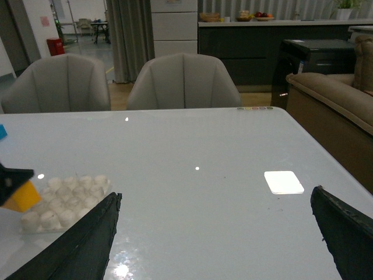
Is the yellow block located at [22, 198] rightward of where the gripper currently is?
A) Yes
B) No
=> B) No
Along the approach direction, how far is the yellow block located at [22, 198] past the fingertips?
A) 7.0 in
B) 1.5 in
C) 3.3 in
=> A) 7.0 in
